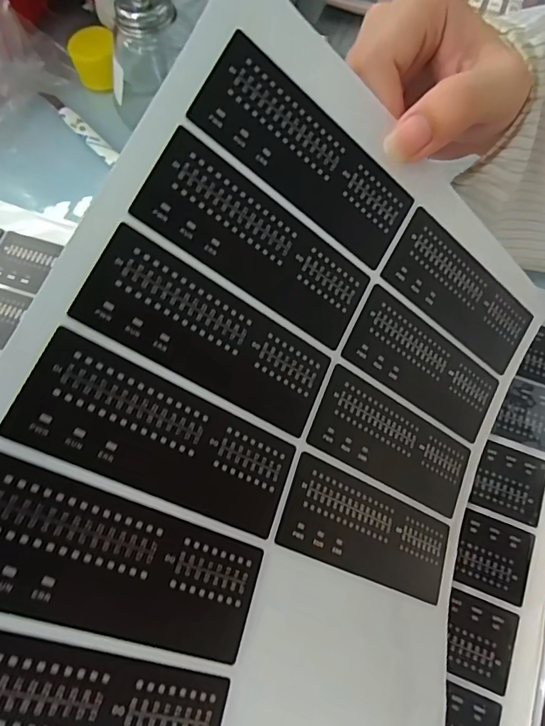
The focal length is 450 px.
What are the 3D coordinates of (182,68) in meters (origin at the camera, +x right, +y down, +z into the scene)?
(-0.030, -0.098, 0.150)

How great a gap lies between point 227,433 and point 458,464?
125 millimetres

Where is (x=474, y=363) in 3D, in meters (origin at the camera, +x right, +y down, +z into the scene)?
(0.100, 0.000, 0.223)

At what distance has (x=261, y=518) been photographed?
0.532ft

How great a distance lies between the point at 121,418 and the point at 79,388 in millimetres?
15

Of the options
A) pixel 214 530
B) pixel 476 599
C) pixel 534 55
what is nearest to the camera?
pixel 214 530

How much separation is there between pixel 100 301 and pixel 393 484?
14.2cm

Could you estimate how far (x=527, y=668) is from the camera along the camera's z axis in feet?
0.76

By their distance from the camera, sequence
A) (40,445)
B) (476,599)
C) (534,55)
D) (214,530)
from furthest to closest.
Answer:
1. (476,599)
2. (534,55)
3. (214,530)
4. (40,445)

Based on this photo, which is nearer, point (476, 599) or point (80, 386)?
point (80, 386)

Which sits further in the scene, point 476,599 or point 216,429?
point 476,599

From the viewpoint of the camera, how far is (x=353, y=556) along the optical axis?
0.18 m

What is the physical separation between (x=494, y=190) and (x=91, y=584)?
0.25 m

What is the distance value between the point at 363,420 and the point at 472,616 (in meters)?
0.12

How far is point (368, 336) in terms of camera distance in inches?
7.66

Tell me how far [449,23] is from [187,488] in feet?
0.69

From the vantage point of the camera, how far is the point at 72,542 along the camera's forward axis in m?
0.13

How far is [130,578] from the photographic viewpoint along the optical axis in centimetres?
13.2

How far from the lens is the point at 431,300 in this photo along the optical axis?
0.678ft

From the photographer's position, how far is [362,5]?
0.38 m

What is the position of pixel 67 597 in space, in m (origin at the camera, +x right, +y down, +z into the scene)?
(-0.055, 0.064, 0.122)

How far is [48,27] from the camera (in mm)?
414
